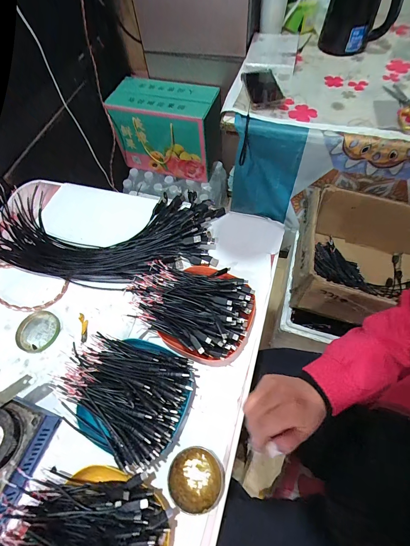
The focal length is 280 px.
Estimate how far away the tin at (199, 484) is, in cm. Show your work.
Edges: (195, 446), (195, 515)
True size ≈ 8.2 cm
Size in the image = 515 − 446 = 69 px
Distance from the camera = focal length × true size / size in the image = 280 × 8.2 / 69 = 33.3 cm
